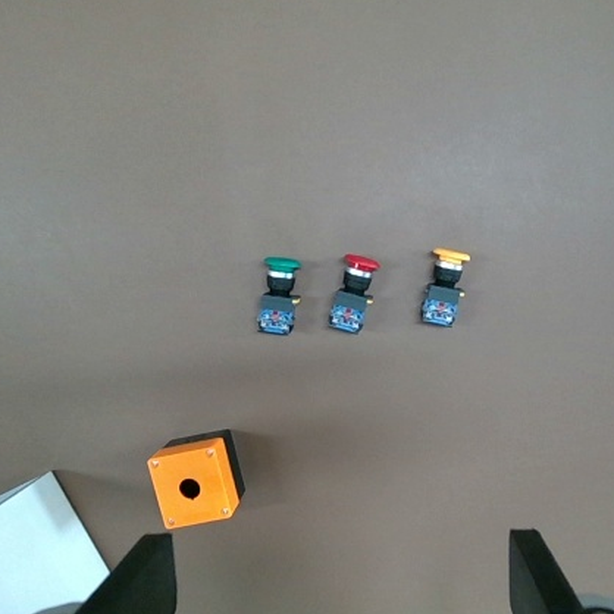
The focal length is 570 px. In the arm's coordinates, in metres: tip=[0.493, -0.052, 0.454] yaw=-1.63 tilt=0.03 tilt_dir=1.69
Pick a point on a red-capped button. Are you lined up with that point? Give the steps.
Red-capped button: pixel (365, 265)
Spot straight below the gripper: (378, 337)
Offset right in the image ~ -0.012 m
Offset up in the image ~ 0.079 m
Image right, in the arm's axes = (cos(yaw), sin(yaw)) = (cos(-1.63), sin(-1.63)) = (-0.059, -0.998)
Image up, in the arm's axes = (-sin(yaw), cos(yaw)) = (0.998, -0.059)
Move = offset right * image right + offset up * image up = -0.012 * (-0.059, -0.998) + 0.079 * (0.998, -0.059) = (0.080, 0.007) m
Target = tip + move = (0.493, -0.052) + (0.080, 0.007) = (0.573, -0.045) m
Distance to move = sqrt(0.080**2 + 0.007**2) = 0.080 m
Lined up (within 0.02 m)? 0.080 >= 0.02, so no
